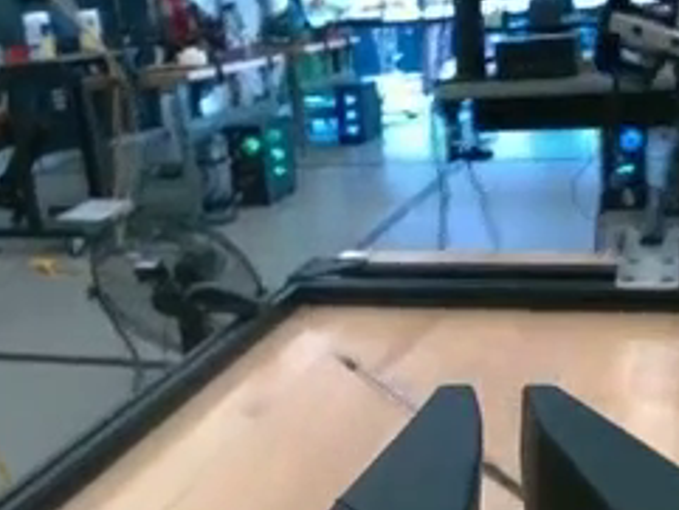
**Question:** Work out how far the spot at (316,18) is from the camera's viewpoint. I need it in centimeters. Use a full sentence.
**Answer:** The depth of the spot at (316,18) is 515.9 cm.

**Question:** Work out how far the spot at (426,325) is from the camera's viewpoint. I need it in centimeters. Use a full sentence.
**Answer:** The depth of the spot at (426,325) is 75.5 cm.

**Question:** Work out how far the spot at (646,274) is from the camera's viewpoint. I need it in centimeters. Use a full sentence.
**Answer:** The depth of the spot at (646,274) is 74.3 cm.

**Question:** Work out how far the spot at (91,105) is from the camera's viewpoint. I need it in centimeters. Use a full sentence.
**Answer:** The depth of the spot at (91,105) is 479.7 cm.

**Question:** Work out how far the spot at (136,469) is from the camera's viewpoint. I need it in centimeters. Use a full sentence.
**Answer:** The depth of the spot at (136,469) is 56.8 cm.

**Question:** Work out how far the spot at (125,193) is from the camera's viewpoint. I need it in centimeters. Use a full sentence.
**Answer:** The depth of the spot at (125,193) is 485.4 cm.

